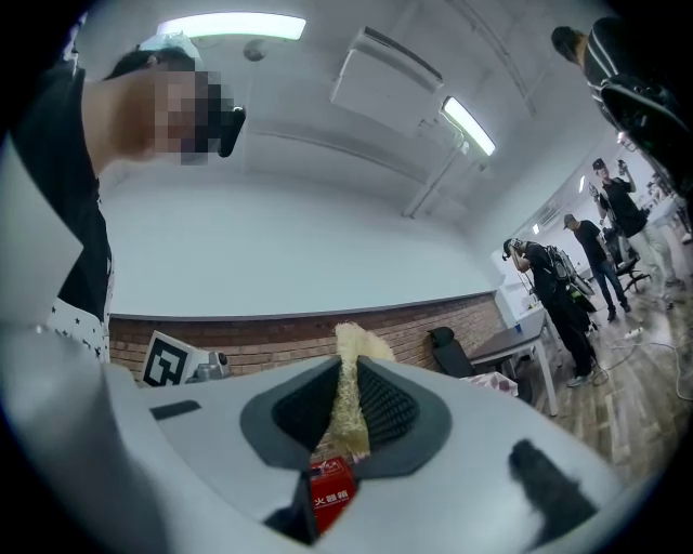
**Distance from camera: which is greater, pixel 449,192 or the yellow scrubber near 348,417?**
pixel 449,192

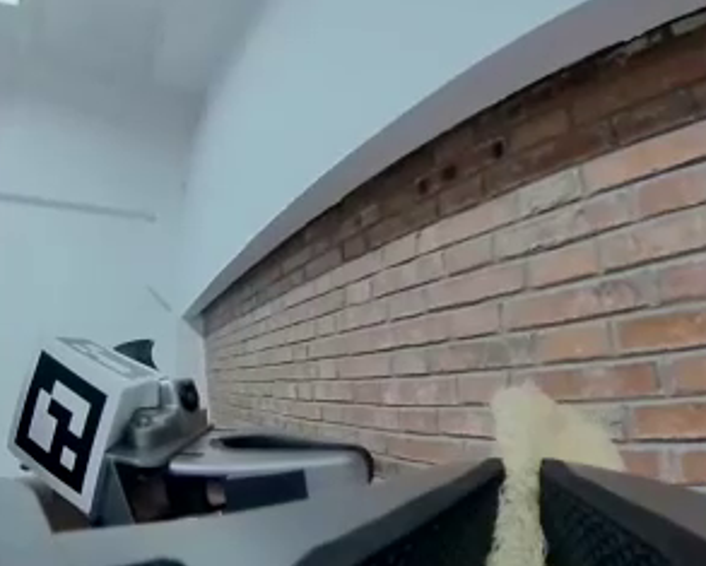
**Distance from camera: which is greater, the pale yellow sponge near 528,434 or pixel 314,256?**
pixel 314,256

